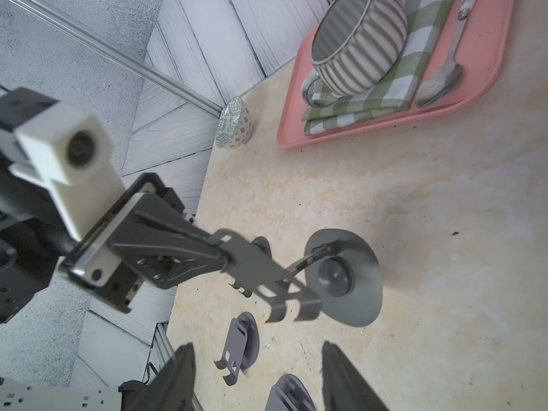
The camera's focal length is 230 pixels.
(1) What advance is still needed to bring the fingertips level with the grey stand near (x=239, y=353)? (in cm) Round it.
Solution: Something like 18 cm.
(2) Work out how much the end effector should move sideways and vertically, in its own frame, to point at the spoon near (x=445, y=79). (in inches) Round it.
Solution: The gripper should go 7 in right and 4 in up.
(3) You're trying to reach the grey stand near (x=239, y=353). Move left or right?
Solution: That's left.
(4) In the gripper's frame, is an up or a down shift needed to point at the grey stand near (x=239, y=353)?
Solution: Shift down.
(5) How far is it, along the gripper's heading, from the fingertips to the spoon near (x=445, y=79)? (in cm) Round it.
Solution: Close to 20 cm.
